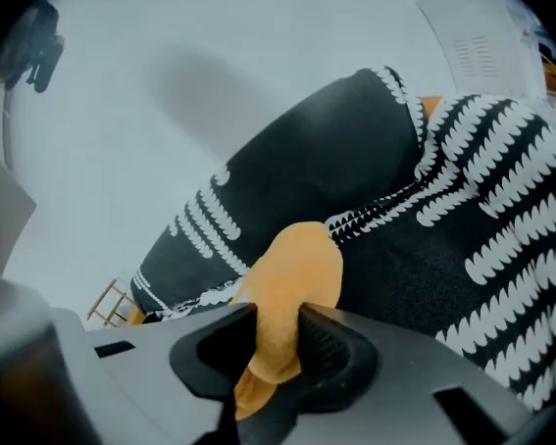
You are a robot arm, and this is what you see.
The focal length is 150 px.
Depth check: which is nearer the camera, the point at column 260, row 179 or the point at column 163, row 177? the point at column 260, row 179
Please report the distance between the lens and the point at column 336, row 142. 28.7 cm
Need the farther of the point at column 151, row 297 and the point at column 368, row 138 from the camera. the point at column 151, row 297
Estimate, in the real 3D scene, the distance from the point at column 163, row 177 to the point at column 336, row 142. 51.0 cm
Report the point-to-point distance between the point at column 244, row 205 and the point at column 368, row 138. 32.1 cm
